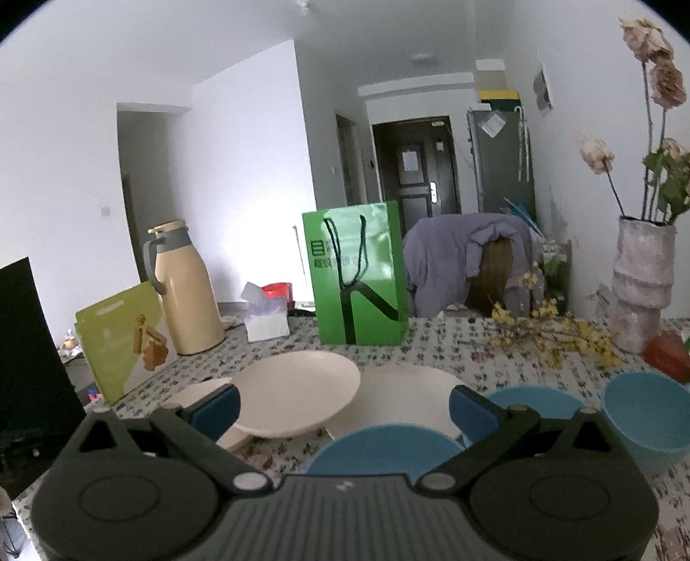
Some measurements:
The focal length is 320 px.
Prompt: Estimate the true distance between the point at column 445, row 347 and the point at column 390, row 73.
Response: around 446 centimeters

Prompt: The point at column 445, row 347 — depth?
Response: around 60 centimeters

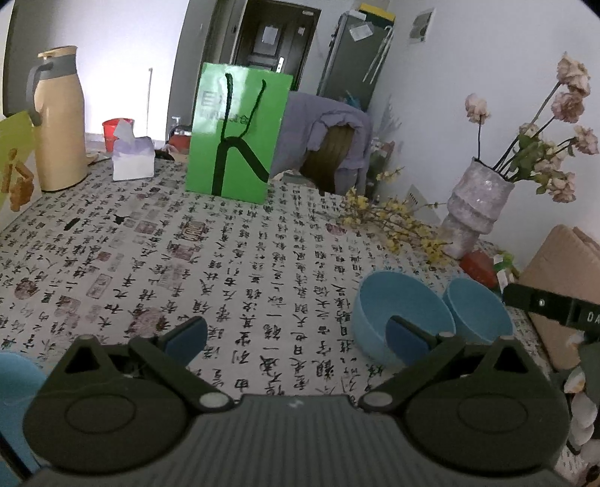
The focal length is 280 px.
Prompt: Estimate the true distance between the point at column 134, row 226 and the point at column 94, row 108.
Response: around 312 centimeters

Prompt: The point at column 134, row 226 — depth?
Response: around 44 centimeters

